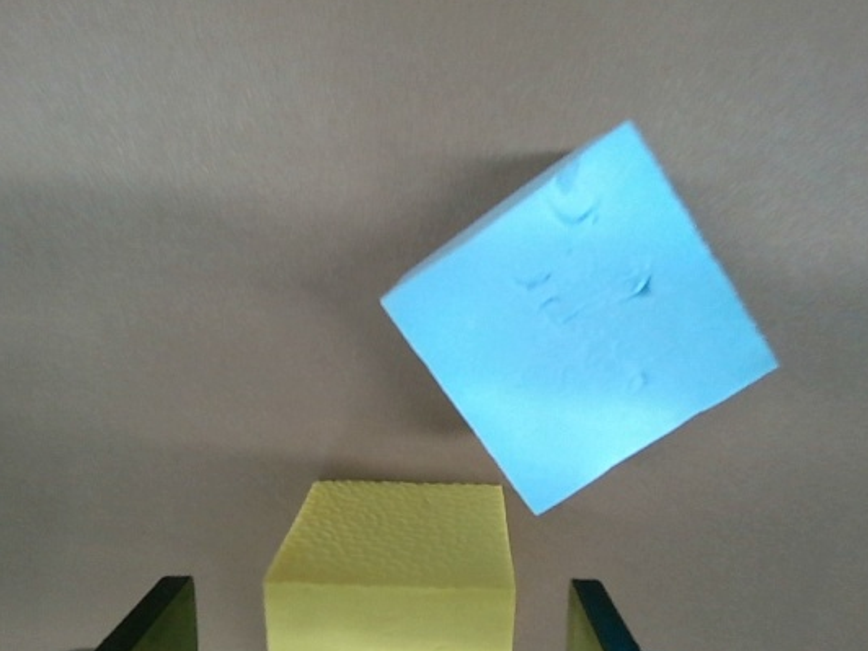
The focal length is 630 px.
Question: If the yellow cube seen at (392,622) were pushed straight away from the light blue cube seen at (578,336), which way would it move from the camera's view, left or right?
Answer: left

Question: For a person standing opposite the camera and facing it, which side of the yellow cube seen at (392,622) is the light blue cube seen at (578,336) on from their point of view, left or right?
Answer: left

